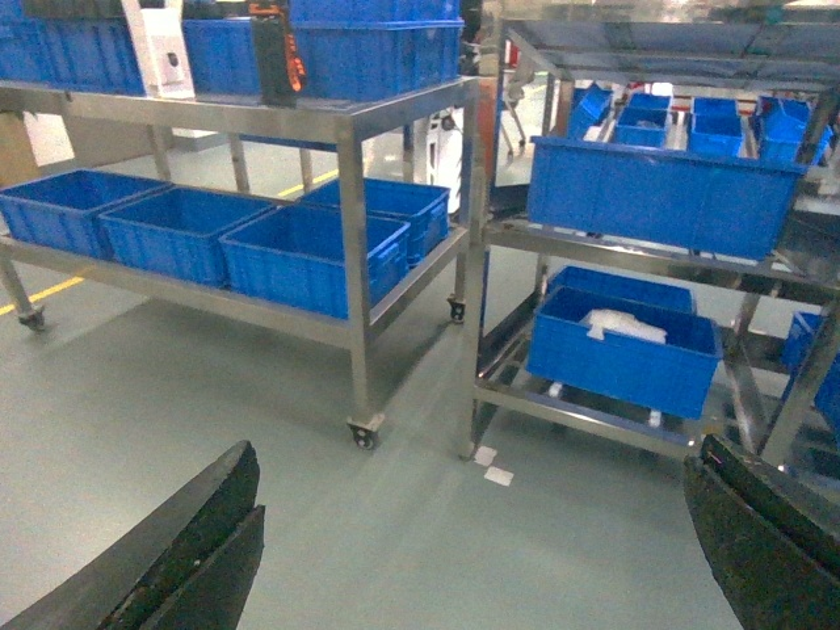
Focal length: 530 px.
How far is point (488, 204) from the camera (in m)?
1.07
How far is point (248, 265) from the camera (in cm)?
138.3
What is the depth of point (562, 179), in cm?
105.2
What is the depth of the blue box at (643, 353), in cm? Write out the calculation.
True size ≈ 40.2 cm
Edge pixels: (535, 323), (713, 373)
Size in pixels = √((713 - 535)² + (373 - 323)²) = 185 px
Distance from the camera = focal length × true size / size in pixels = 530 × 40.2 / 185 = 115.2 cm
